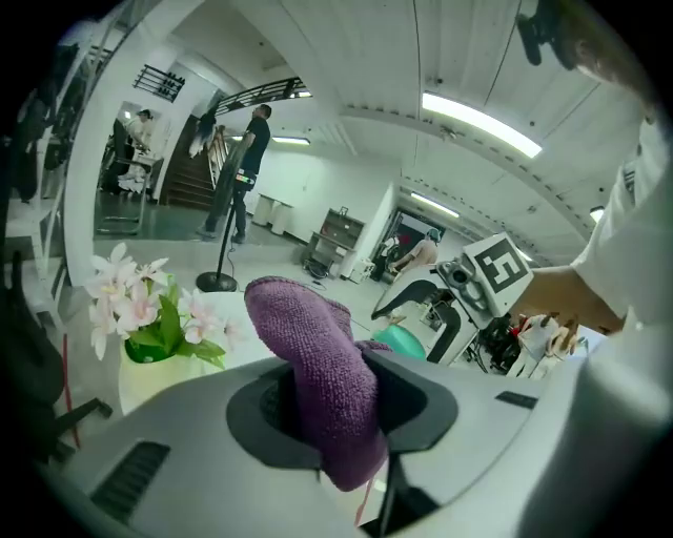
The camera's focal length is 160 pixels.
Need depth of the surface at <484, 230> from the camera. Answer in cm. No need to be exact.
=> I'd say 345 cm.
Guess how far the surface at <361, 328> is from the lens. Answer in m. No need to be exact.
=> Around 1.98 m.
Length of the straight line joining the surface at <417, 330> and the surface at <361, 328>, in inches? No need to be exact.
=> Somewhere around 54 in.
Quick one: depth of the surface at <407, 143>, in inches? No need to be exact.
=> I'd say 88 in.
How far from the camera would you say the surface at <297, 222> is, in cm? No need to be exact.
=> Roughly 380 cm from the viewpoint.
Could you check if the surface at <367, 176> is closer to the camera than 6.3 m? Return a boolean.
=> true
